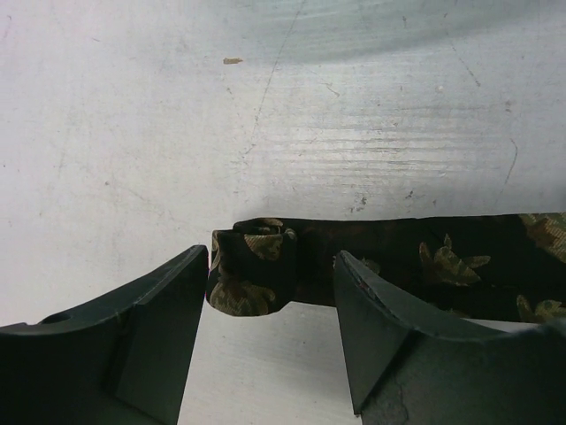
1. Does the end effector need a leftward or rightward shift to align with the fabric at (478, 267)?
Going by the photo, right.
